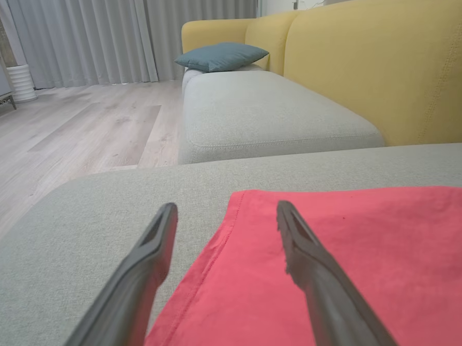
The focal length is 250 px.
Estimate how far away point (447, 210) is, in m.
0.258
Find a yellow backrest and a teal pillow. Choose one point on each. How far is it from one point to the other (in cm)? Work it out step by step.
Yellow backrest: at (422, 57), depth: about 58.9 cm
Teal pillow: at (222, 57), depth: about 159.4 cm
Offset across the image: about 71.7 cm
Depth offset = 159.4 - 58.9 = 100.5 cm
Straight-line distance = sqrt(offset across the image^2 + depth offset^2) = sqrt(71.7^2 + 100.5^2) = 123.5 cm
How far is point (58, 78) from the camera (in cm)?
338.5
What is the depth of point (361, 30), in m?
0.807
